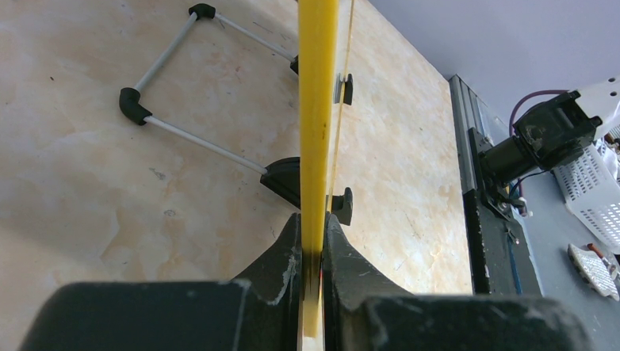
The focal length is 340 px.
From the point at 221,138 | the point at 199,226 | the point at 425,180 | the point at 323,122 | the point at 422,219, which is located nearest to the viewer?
the point at 323,122

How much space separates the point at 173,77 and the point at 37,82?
0.08 metres

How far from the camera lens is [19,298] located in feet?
0.45

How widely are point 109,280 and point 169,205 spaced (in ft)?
0.17

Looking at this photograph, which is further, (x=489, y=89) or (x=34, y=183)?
(x=489, y=89)

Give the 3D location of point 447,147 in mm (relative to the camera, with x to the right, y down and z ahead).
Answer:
(211, -42, 521)

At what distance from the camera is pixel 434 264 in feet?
1.10

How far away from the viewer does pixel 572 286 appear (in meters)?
0.55

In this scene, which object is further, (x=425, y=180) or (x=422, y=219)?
(x=425, y=180)

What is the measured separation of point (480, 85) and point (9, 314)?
0.89 meters

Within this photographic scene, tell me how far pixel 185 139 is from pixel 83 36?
0.09 metres

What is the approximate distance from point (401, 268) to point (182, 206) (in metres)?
0.20

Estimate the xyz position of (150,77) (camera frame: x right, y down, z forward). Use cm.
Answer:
(-10.9, -6.7, 23.5)

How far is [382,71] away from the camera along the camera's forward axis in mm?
517

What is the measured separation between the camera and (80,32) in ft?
0.72

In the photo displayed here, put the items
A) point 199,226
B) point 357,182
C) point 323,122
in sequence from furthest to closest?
point 357,182 → point 199,226 → point 323,122

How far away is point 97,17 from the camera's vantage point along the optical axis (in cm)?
23.4

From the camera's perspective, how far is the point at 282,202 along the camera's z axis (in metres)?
0.25

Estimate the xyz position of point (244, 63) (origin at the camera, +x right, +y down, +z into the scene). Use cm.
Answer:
(-5.9, -10.1, 31.1)

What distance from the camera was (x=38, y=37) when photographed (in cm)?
19.9

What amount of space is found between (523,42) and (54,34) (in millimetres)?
821

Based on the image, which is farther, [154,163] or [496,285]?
[496,285]

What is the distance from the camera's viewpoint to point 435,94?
24.86 inches
